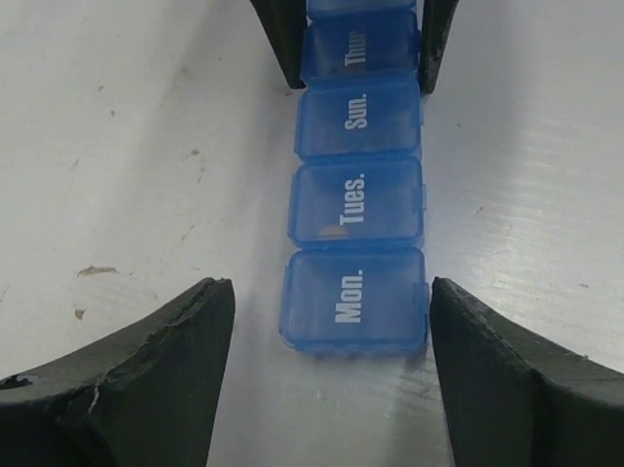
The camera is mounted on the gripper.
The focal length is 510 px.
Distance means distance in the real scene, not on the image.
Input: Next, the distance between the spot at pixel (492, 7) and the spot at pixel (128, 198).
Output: 15.7 centimetres.
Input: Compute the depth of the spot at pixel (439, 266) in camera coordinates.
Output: 15.6 centimetres.
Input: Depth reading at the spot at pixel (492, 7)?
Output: 18.7 centimetres.
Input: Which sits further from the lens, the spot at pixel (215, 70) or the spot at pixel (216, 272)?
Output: The spot at pixel (215, 70).
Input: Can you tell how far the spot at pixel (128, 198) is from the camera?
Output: 19.6 centimetres.
